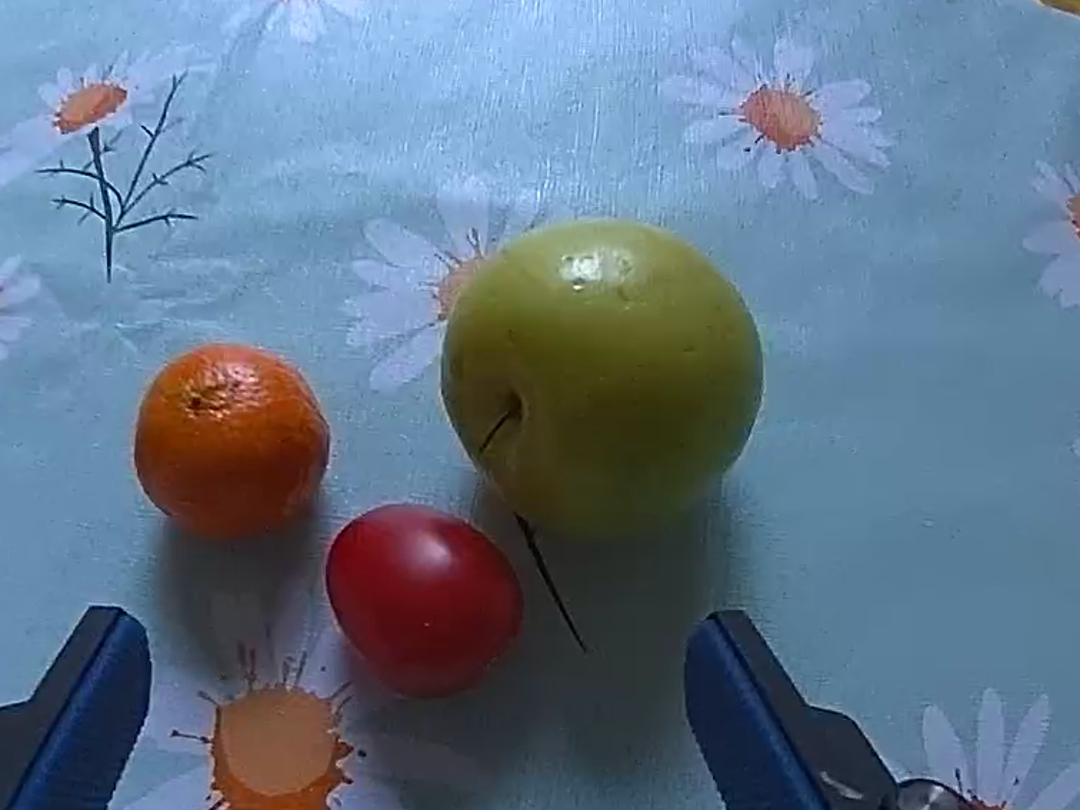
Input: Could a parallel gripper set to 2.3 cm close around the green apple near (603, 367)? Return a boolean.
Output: False
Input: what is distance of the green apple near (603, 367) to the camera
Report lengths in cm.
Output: Roughly 12.6 cm
